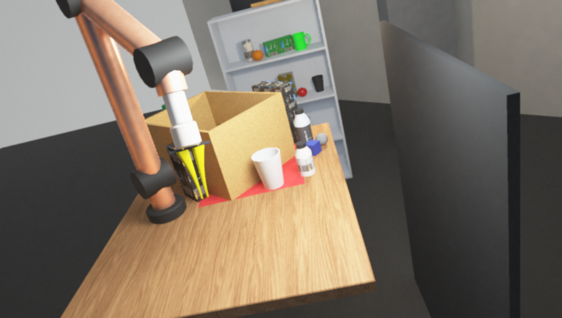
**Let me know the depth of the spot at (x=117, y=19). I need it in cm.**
~89.4 cm

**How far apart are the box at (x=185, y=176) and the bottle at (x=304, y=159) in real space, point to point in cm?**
~35.4 cm

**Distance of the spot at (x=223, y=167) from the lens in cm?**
~116.7 cm

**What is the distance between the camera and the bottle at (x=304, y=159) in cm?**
~120.4 cm

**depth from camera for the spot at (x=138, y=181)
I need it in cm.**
~113.5 cm

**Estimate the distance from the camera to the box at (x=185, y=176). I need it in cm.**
~122.4 cm

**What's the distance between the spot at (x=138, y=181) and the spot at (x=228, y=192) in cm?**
~25.0 cm

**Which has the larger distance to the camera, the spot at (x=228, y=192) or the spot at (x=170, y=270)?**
the spot at (x=228, y=192)

